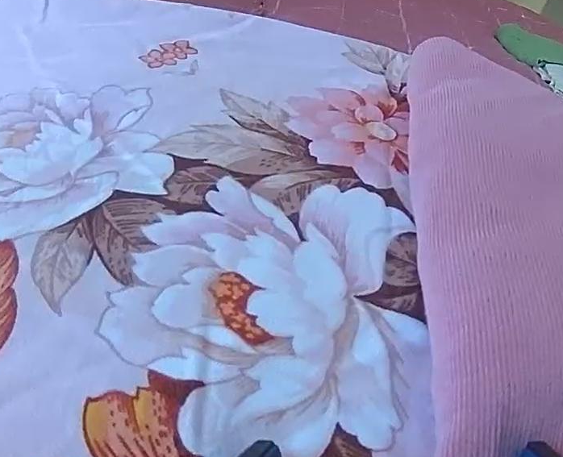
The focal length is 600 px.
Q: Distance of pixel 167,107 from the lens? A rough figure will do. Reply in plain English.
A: The depth is 27 centimetres.
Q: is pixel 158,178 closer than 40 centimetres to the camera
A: Yes.
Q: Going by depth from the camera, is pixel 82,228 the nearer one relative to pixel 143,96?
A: Yes.
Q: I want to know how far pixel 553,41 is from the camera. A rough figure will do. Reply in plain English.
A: Approximately 147 centimetres.
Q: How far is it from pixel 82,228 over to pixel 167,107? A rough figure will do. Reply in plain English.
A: Looks like 9 centimetres.
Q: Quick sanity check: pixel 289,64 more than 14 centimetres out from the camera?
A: Yes.
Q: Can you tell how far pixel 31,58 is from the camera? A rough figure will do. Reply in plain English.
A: That's 29 centimetres.
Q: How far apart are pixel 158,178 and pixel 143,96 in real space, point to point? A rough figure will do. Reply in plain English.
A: Roughly 6 centimetres in a straight line.
